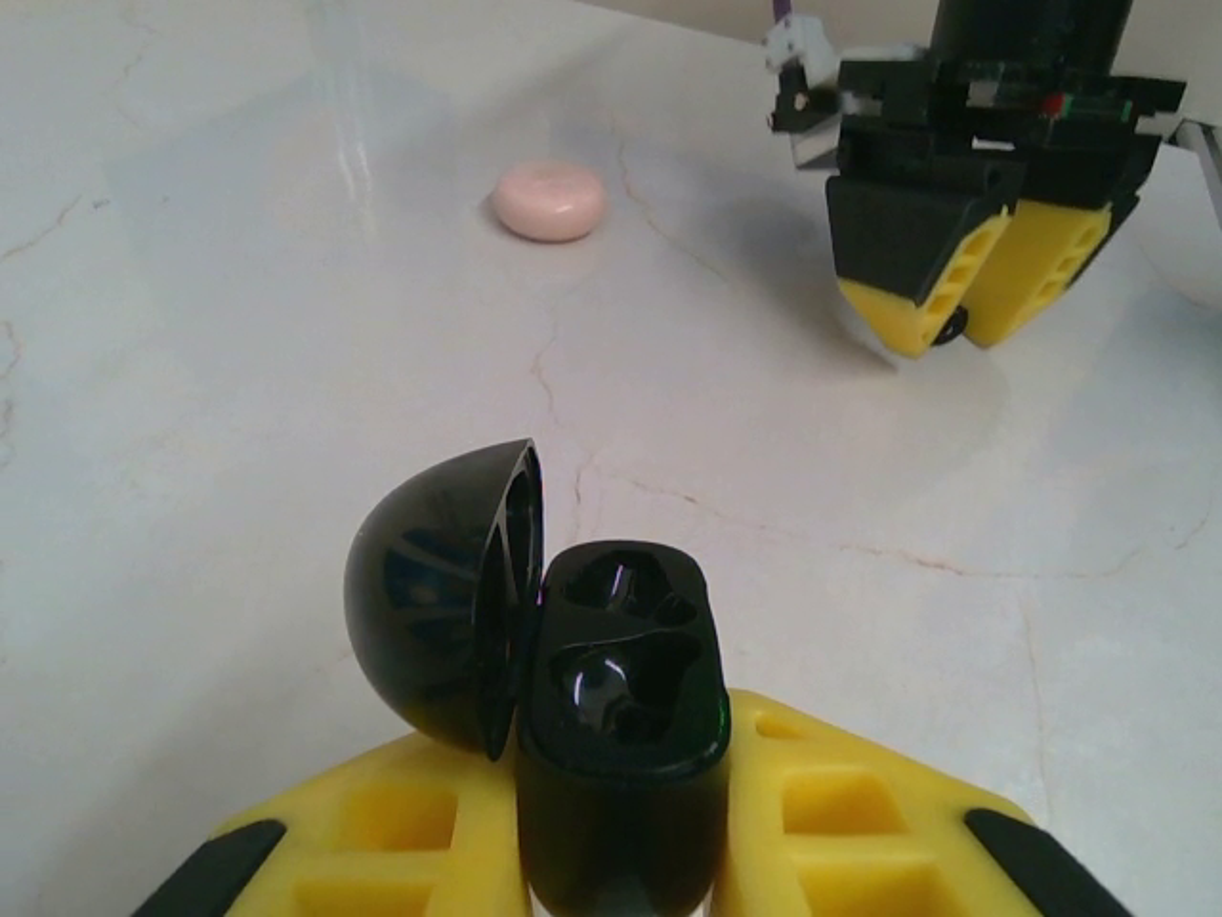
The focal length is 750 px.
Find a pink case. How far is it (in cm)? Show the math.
Location: (548, 199)
Opposite edges: (489, 202), (604, 202)
Span in pixels = 604 - 489 = 115 px
True span ≈ 5.0 cm
Distance from the camera = focal length × true span / span in pixels = 750 × 5.0 / 115 = 32.6 cm
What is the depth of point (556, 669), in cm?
7.5
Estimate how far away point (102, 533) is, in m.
0.20
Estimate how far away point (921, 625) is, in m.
0.21
